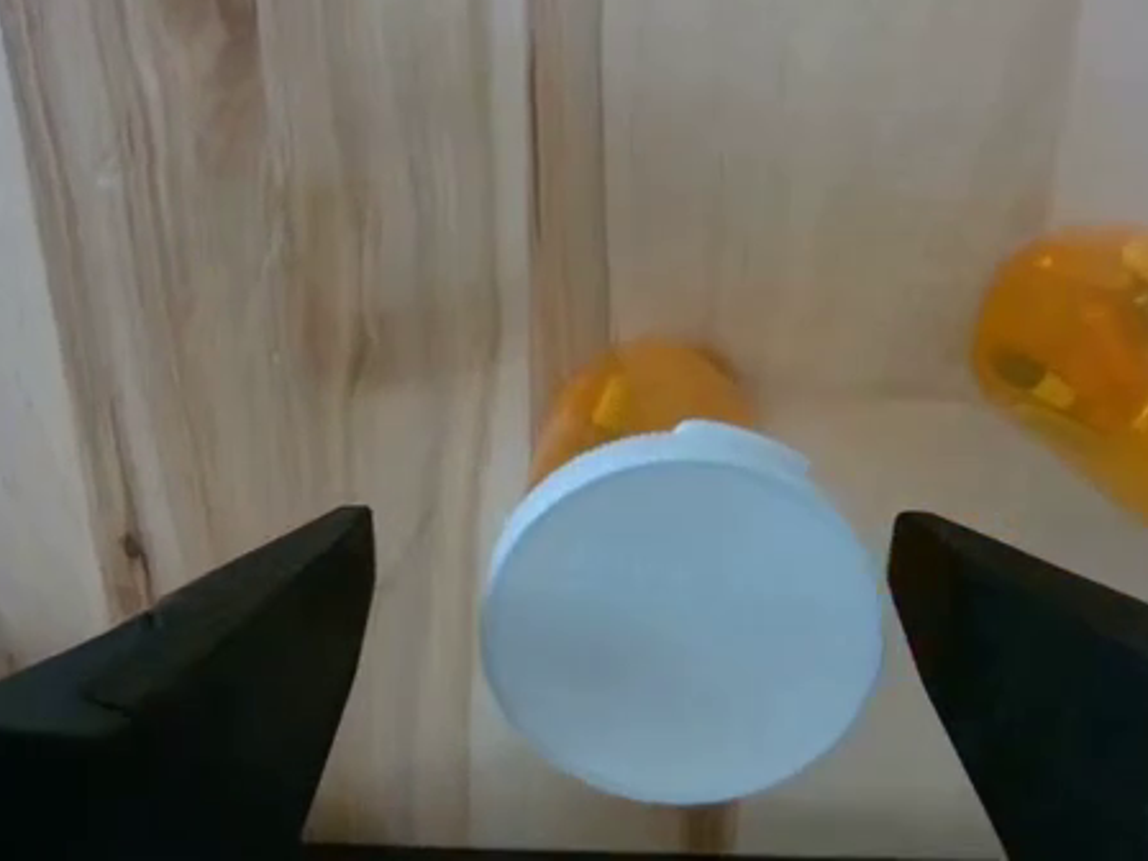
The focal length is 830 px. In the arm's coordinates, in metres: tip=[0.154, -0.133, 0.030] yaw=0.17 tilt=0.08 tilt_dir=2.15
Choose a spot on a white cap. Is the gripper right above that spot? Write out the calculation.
White cap: pixel (685, 593)
Spot straight below the gripper: (650, 551)
Offset right in the picture ~ 0.002 m
Offset up in the picture ~ 0.007 m (measured parallel to the ground, though from here the point appears below the landing spot)
Picture right, in the arm's axes = (cos(yaw), sin(yaw)) = (cos(0.17), sin(0.17)) = (0.986, 0.169)
Picture up, in the arm's axes = (-sin(yaw), cos(yaw)) = (-0.169, 0.986)
Move = offset right * picture right + offset up * picture up = 0.002 * (0.986, 0.169) + 0.007 * (-0.169, 0.986) = (0.001, 0.007) m
Target = tip + move = (0.154, -0.133) + (0.001, 0.007) = (0.155, -0.126) m
Distance to move = sqrt(0.001**2 + 0.007**2) = 0.007 m
Lined up (within 0.02 m)? 0.007 < 0.02, so yes
